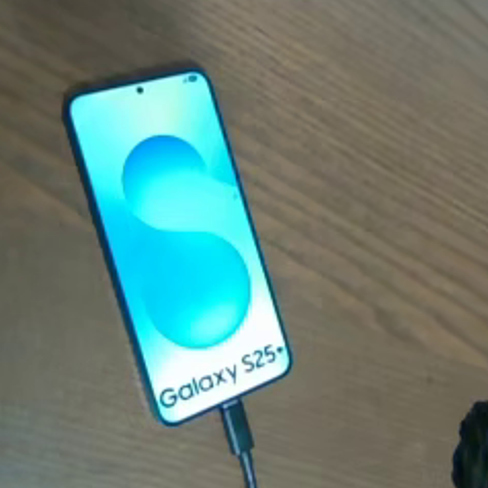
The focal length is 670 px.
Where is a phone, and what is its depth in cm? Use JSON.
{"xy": [152, 148], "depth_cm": 31.0}
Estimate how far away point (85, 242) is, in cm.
30.1
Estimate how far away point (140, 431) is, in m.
0.302
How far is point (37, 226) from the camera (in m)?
0.293
